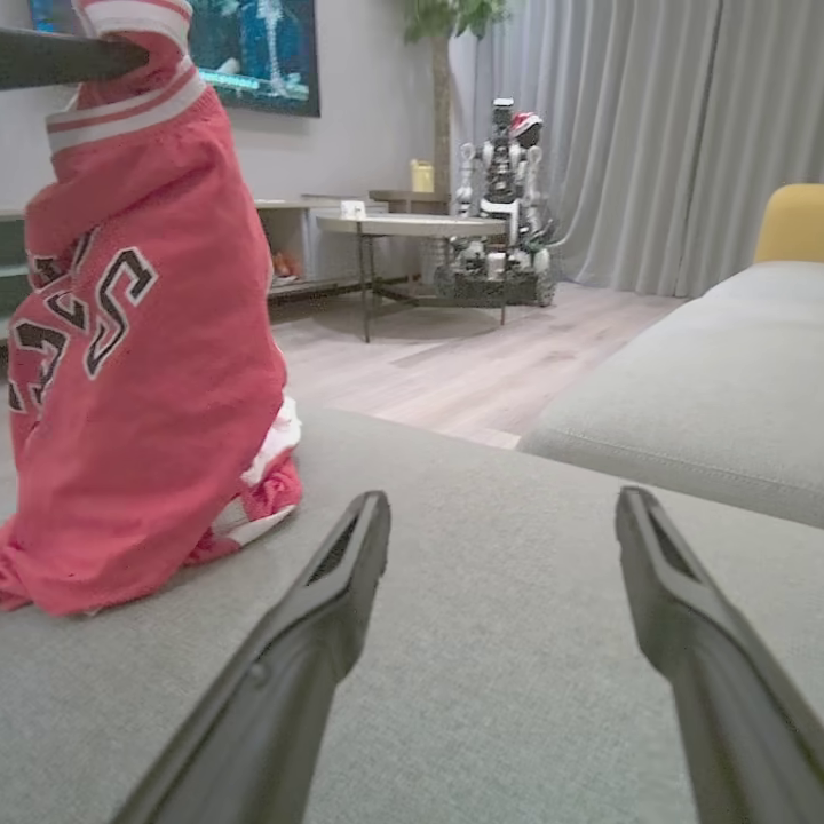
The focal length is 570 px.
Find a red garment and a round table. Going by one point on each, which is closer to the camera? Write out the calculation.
Red garment: pixel (149, 378), depth ≈ 28.7 cm
Round table: pixel (402, 224), depth ≈ 210.2 cm
Depths: 28.7 < 210.2
Closer to the camera: red garment
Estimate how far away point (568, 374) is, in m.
1.992
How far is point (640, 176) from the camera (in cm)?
354.0
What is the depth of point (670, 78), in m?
3.266
